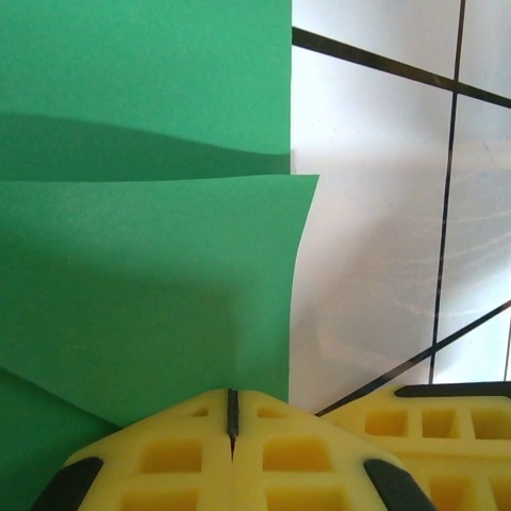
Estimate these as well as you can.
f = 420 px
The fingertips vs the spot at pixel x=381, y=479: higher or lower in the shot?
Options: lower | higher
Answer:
higher
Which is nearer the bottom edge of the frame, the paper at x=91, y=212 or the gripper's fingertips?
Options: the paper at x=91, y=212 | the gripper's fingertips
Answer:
the gripper's fingertips
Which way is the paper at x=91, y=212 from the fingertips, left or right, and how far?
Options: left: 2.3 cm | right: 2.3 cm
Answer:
left: 2.3 cm
